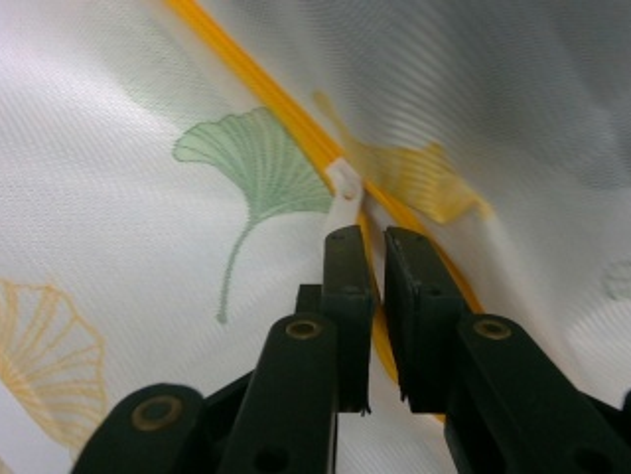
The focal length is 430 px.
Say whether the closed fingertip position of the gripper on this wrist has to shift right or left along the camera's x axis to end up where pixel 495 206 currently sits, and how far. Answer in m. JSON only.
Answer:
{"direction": "right", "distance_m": 0.026}

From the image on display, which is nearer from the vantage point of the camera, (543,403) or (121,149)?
(543,403)

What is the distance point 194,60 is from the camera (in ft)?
0.385

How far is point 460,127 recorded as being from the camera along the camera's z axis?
89 millimetres

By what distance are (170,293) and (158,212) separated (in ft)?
0.075

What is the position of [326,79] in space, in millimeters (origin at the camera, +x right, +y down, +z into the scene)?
(2, -34, 93)

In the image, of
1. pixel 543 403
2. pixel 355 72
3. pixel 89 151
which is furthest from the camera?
pixel 89 151

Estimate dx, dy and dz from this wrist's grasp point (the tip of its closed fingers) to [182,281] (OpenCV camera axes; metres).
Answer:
(-0.051, 0.006, 0.010)

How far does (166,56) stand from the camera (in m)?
0.117

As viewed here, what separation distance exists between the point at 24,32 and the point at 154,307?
8.0 centimetres

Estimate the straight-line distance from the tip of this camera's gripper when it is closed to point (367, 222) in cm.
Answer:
1.6

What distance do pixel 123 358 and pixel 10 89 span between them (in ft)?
0.257

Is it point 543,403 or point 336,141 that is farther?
point 336,141

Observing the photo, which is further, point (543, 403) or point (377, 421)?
point (377, 421)

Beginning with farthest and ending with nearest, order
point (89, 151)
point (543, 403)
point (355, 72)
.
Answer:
point (89, 151) > point (355, 72) > point (543, 403)

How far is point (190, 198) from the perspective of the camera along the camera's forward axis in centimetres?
12.0

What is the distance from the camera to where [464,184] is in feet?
0.304

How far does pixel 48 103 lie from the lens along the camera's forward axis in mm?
118

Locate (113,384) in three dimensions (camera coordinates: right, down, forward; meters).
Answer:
(-0.057, 0.042, 0.124)

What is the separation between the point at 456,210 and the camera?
0.095 meters

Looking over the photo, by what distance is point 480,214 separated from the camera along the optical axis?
94 millimetres

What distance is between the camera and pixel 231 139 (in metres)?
0.119

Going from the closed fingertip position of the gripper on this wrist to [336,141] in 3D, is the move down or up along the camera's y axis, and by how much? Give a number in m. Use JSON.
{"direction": "up", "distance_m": 0.028}

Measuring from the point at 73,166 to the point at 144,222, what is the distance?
2.4 centimetres

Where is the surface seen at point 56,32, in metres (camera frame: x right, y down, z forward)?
(-0.068, -0.054, 0.116)
